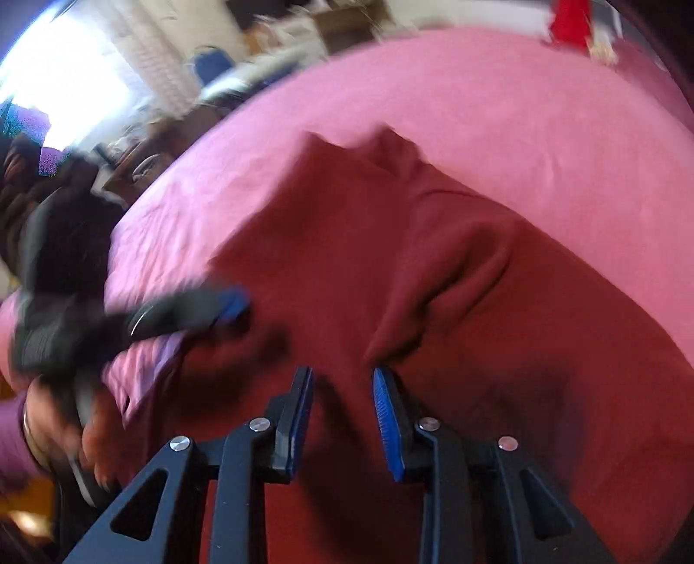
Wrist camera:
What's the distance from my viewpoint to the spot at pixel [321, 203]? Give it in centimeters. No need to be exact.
18 centimeters.
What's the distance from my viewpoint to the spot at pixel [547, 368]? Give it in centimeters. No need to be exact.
9 centimeters.
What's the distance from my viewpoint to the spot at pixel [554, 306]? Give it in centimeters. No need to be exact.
10 centimeters.
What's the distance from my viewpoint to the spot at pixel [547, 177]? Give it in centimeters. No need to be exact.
14 centimeters.
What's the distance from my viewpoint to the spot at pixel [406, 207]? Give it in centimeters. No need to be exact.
16 centimeters.
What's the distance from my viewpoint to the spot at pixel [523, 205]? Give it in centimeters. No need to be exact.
14 centimeters.
